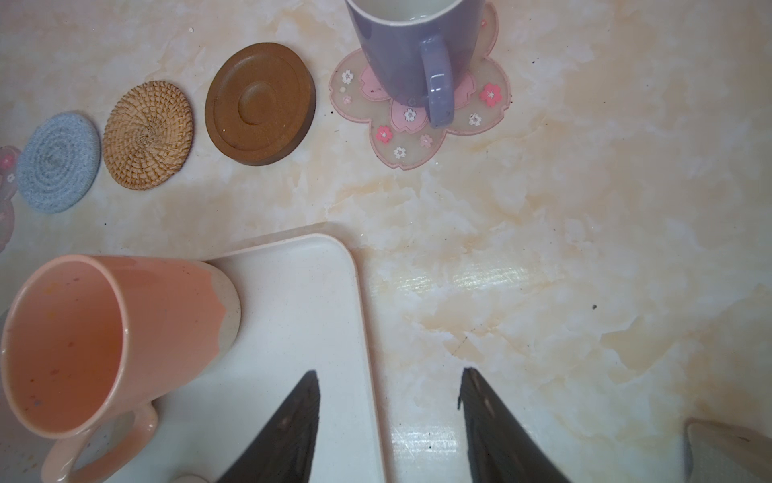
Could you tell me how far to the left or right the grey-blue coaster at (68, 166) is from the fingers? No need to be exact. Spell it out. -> Thirty-four centimetres left
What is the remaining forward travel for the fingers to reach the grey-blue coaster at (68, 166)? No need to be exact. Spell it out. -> Twenty-two centimetres
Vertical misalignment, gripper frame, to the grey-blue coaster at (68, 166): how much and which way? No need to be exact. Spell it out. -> Two centimetres up
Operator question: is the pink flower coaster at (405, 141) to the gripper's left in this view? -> No
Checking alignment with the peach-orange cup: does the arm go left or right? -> Left
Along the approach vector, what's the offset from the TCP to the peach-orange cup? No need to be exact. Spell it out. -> Eight centimetres
